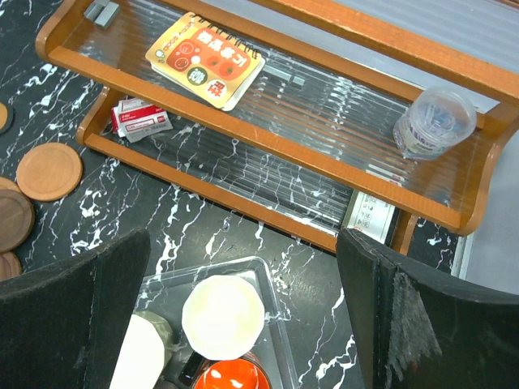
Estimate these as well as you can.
Starting a slow upward pan at the bottom of the picture, which would a viewer see before the other: the spiral booklet or the white cup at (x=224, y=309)?
A) the white cup B) the spiral booklet
Answer: A
To set a cup down right next to the orange coaster at (x=49, y=172), which side of the image should it go on, left or right?
A) right B) left
Answer: B
